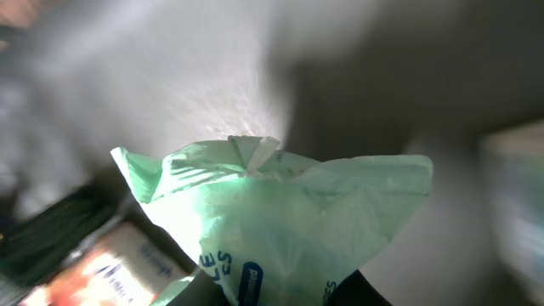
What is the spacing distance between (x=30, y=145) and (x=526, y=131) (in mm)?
248

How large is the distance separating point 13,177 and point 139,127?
0.332 feet

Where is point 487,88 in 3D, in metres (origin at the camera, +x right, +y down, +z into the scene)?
(0.084, -0.025, 0.107)

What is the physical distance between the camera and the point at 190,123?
13.6 cm

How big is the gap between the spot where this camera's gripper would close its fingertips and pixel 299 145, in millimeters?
53

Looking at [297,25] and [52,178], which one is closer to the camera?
[297,25]

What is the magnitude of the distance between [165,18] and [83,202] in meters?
0.107

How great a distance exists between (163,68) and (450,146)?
13.3cm

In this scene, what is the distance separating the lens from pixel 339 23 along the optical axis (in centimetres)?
10.9

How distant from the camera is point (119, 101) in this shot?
13.8cm

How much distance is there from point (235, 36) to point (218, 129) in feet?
0.142

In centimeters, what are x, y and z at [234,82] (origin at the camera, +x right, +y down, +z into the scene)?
(-1.8, -3.2, 12.5)

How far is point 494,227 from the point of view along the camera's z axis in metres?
0.126

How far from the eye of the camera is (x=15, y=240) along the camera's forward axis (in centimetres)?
11.8

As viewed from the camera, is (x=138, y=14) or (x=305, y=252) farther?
(x=138, y=14)

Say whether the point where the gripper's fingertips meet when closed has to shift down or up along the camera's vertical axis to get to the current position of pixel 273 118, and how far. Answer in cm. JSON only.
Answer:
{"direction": "up", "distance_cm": 5.0}

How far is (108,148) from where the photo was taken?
14.9 cm

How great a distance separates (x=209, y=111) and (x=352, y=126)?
6.7 cm

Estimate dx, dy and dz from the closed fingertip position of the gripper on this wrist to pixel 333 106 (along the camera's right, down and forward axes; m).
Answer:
(0.027, -0.054, 0.026)

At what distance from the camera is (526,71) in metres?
0.103

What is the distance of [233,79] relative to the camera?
4.90 inches

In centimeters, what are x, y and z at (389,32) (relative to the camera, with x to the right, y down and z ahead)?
(4.5, -4.7, 10.6)

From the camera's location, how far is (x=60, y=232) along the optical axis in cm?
13.2

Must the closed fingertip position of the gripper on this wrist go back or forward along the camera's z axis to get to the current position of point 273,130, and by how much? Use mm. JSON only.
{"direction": "forward", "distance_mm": 34}

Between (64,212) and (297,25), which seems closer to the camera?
(297,25)

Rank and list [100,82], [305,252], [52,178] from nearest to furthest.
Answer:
[305,252] < [100,82] < [52,178]

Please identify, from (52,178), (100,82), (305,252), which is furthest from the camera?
(52,178)
